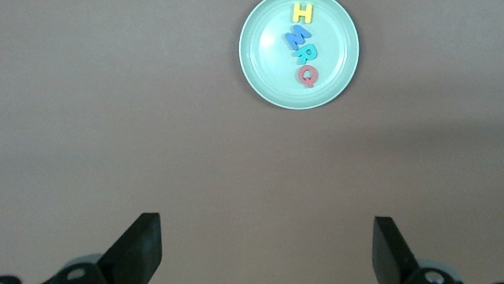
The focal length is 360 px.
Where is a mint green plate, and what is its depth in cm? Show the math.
Location: (300, 63)
Endpoints: (239, 49), (358, 49)
Size in pixels = 358 - 239 = 119 px
Physical size ≈ 19.8 cm
Distance from the camera = focal length × physical size / size in pixels = 360 × 19.8 / 119 = 59.9 cm
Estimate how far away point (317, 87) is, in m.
0.62
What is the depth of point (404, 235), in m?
0.67
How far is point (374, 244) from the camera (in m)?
0.15
